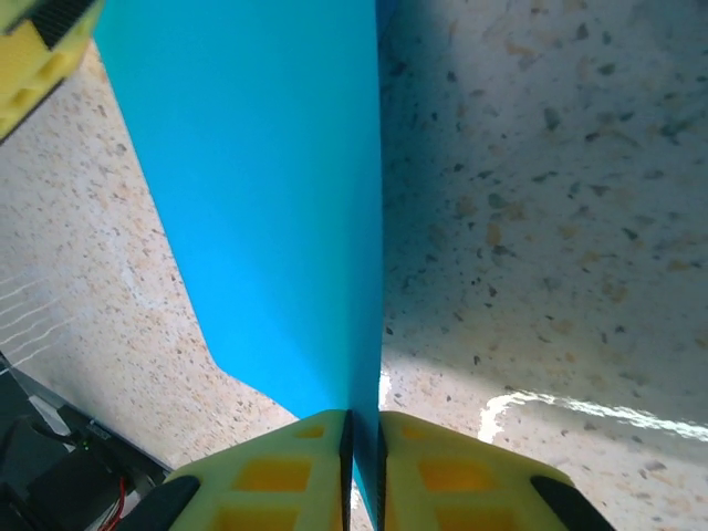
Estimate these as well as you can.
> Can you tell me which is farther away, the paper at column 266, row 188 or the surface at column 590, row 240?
The paper at column 266, row 188
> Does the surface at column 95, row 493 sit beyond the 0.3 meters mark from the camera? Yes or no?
Yes
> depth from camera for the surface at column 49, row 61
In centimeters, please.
10.7 centimeters
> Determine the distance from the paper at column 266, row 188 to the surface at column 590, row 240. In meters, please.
0.069 meters
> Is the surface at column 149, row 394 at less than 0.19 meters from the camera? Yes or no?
No
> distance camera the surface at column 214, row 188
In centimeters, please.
11.6 centimeters
